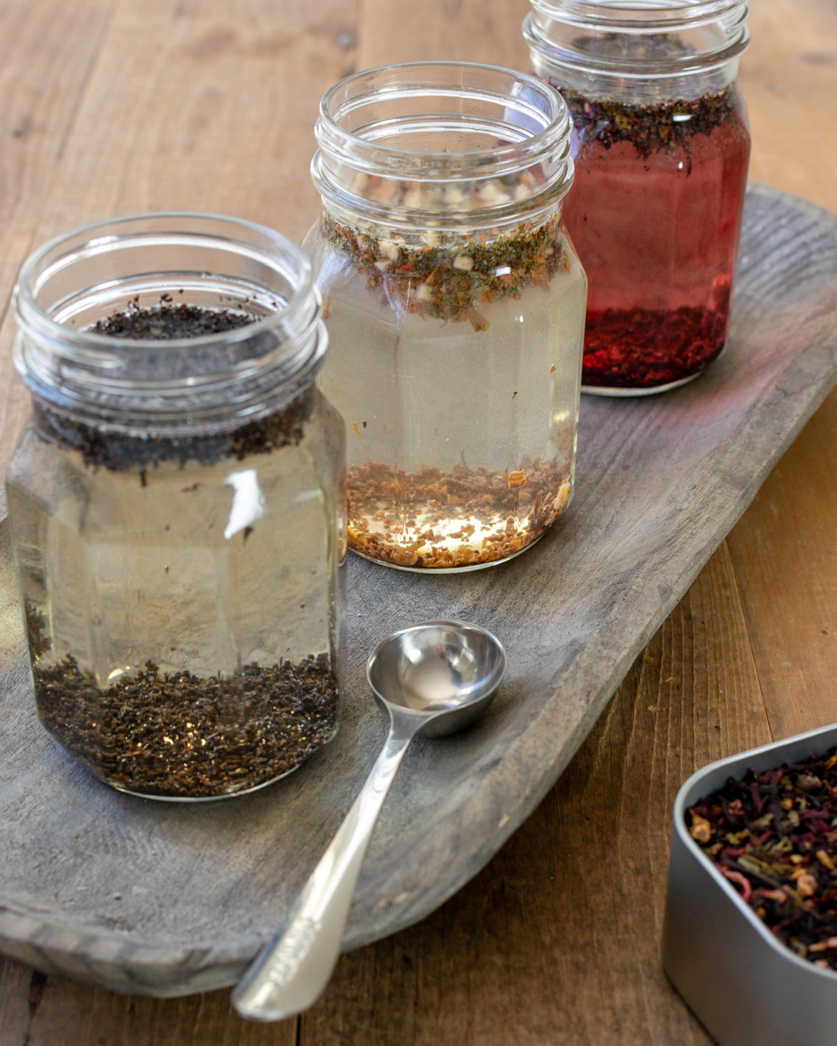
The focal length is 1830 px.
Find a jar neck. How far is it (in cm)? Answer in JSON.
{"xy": [167, 364], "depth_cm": 40.9}
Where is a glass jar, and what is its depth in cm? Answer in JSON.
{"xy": [450, 309], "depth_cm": 49.3}
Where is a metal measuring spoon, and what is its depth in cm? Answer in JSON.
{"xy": [414, 702], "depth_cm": 48.0}
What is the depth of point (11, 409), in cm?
64.7
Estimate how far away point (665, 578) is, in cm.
51.0
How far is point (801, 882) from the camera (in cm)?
41.9
